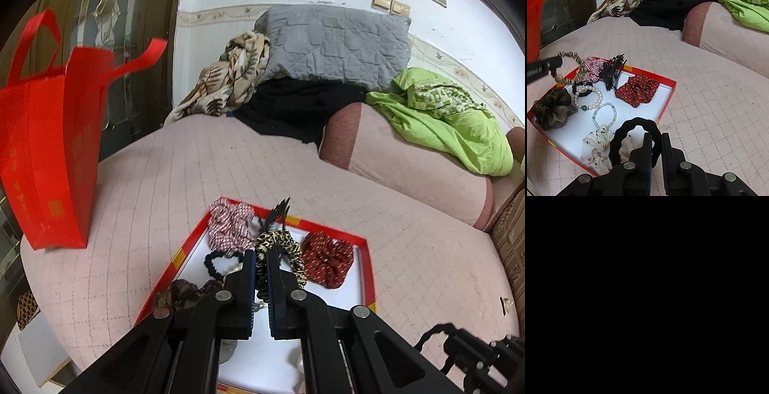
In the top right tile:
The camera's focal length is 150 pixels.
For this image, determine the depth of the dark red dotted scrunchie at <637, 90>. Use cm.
30.2
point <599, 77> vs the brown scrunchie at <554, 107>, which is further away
point <599, 77>
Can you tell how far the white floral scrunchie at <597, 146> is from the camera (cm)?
19.9
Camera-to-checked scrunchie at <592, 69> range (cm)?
34.8
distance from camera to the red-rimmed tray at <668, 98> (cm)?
32.6
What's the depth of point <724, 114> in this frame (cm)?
31.1
